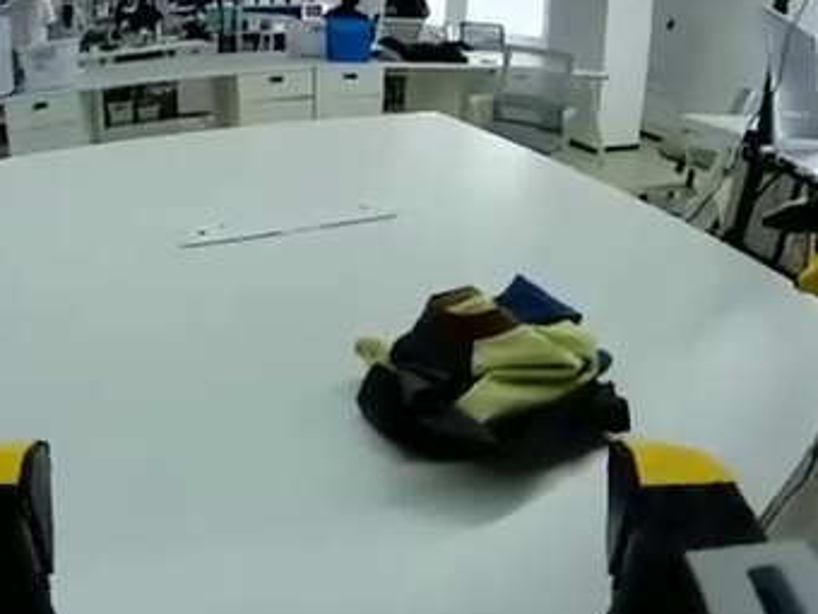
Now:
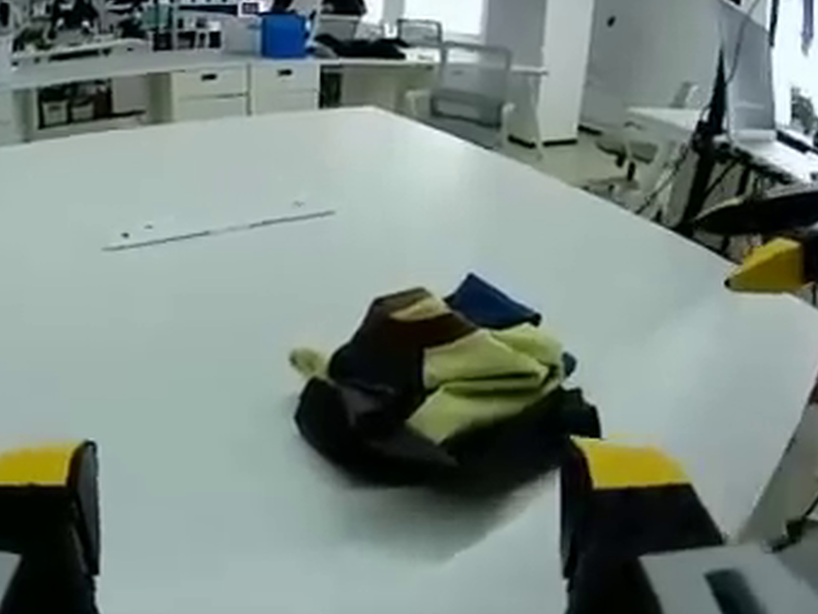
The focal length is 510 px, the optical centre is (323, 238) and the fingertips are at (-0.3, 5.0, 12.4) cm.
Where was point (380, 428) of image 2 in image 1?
[430, 407]
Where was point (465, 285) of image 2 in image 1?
[513, 285]
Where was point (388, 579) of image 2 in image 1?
[432, 544]
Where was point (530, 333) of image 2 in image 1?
[569, 330]
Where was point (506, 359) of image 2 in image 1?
[546, 352]
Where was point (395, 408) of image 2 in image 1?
[445, 390]
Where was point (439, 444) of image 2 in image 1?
[482, 423]
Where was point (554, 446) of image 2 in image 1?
[589, 434]
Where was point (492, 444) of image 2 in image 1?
[529, 426]
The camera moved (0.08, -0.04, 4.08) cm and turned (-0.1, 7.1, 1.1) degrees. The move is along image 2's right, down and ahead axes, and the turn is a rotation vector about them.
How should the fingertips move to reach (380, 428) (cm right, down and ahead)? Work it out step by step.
Match in image 1: (430, 407)
Lens distortion: small
With the camera's turn undone = (430, 407) rotated by (0.1, -7.1, -1.1) degrees = (368, 401)
Parallax in y = 401 − 428 = -27 px
Pixels from centre = 401 − 238 = 163 px
Depth = (focal length × move down − pixels from centre × move ahead) ÷ parallax = (510 × (-0.04) − 163 × 4.08) ÷ (-27) = (-20.4 − 665.04) ÷ (-27) = -685.44 ÷ (-27) = 25.4 cm
Right of the camera ≈ 3.0 cm
Down from the camera ≈ 10.0 cm
From the fingertips = (right, down, depth) − fingertips = (3.0, 10.0, 25.4) − (-0.3, 5.0, 12.4) = (3.3, 5.0, 13.0) cm
Would closing now pinch that exact spot? no
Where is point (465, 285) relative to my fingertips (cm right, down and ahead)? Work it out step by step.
Match in image 1: (513, 285)
Lens distortion: too large to triangulate
Depth ≈ 36.6 cm
Right of the camera ≈ 10.5 cm
Down from the camera ≈ 3.4 cm
From the fingertips = (right, down, depth) − fingertips = (10.5, 3.4, 36.6) − (-0.3, 5.0, 12.4) = (10.8, -1.6, 24.2) cm
Would closing now pinch that exact spot? no
